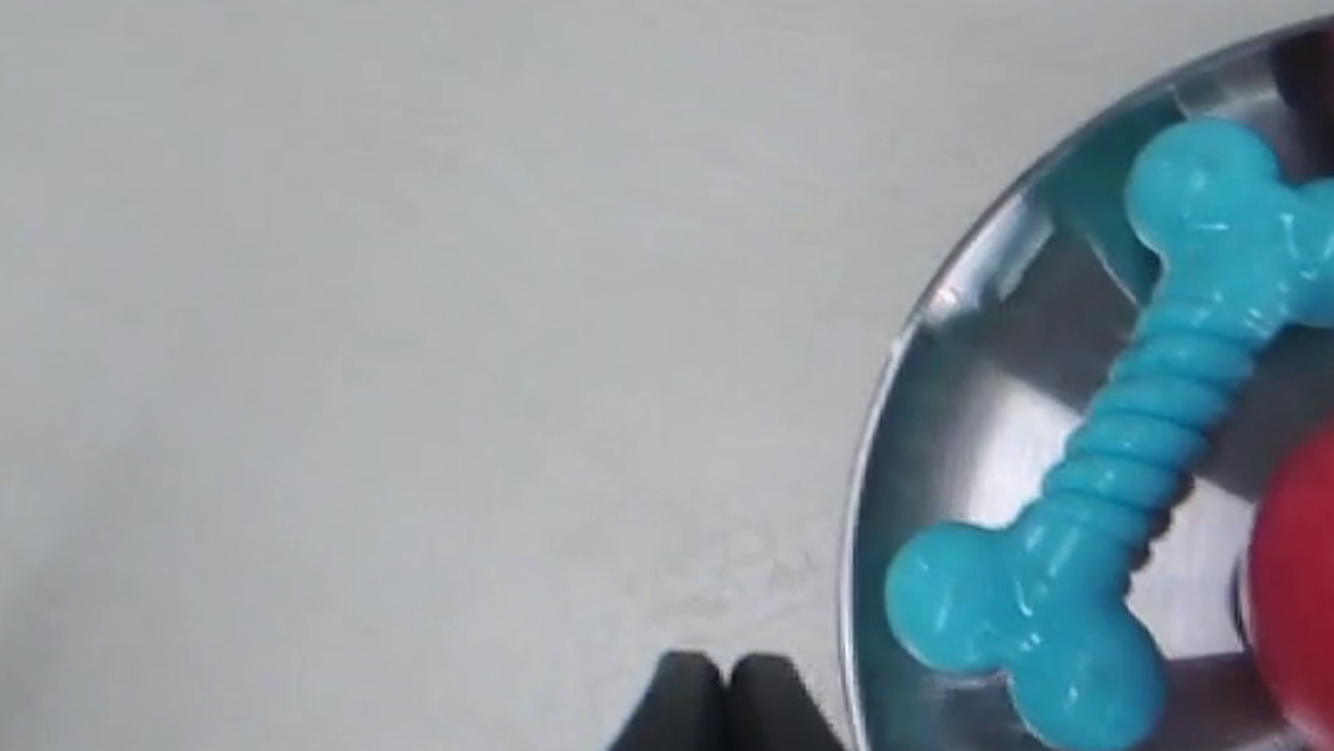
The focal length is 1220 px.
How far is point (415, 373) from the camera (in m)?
0.313
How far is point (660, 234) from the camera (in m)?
0.306
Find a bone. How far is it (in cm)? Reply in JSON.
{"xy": [1263, 256], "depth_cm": 24.6}
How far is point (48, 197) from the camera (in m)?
0.354
